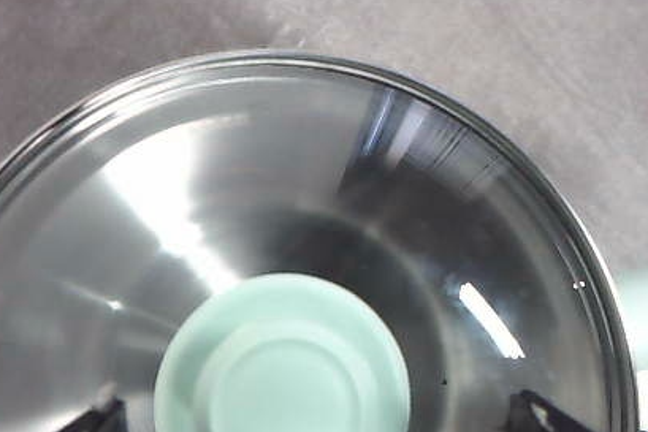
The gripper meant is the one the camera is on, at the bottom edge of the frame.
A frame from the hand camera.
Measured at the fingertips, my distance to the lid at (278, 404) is 11 mm.
